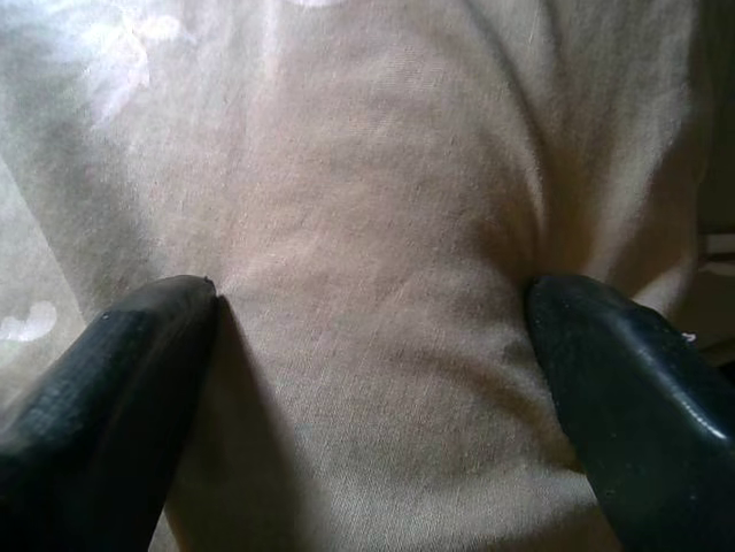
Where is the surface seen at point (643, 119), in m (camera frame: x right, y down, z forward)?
(0.063, -0.036, 0.106)

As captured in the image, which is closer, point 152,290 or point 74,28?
point 152,290

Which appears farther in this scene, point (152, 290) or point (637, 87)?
point (637, 87)

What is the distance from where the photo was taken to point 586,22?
0.332 feet

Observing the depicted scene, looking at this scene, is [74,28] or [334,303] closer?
[334,303]

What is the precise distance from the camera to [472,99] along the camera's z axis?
0.10 meters

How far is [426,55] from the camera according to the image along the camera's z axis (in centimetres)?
9.6

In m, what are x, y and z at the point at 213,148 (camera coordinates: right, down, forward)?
(-0.036, -0.028, 0.105)

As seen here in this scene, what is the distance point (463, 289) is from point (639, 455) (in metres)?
0.04

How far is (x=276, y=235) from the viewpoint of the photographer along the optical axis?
97 millimetres

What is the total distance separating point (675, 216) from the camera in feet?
0.35

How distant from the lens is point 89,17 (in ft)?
0.40

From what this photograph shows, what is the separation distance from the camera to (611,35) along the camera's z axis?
0.10 meters

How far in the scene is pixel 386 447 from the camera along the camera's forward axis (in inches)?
3.25

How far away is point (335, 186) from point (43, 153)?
6.9cm

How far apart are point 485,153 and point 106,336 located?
0.08m

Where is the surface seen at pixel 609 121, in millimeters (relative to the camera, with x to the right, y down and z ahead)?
(54, -35, 104)

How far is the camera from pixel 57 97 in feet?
0.36

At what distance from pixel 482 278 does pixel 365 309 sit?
0.080 ft

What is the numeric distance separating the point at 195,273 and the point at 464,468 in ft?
0.22

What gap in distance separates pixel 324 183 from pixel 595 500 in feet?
0.25
